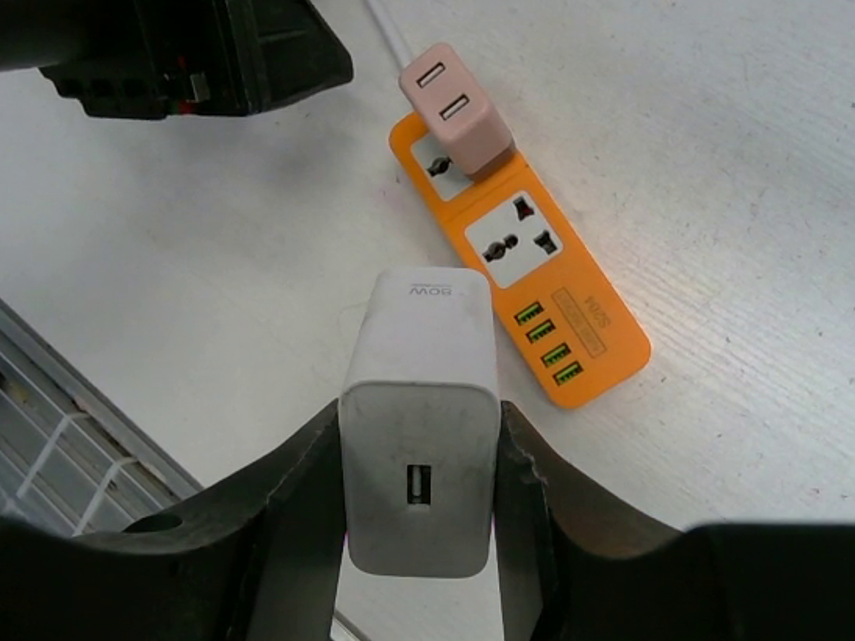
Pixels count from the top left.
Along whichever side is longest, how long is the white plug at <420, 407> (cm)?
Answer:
7.6 centimetres
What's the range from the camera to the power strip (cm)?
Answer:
26.4 centimetres
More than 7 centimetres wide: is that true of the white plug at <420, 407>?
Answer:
No
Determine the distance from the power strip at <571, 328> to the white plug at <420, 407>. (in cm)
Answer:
15.9 centimetres
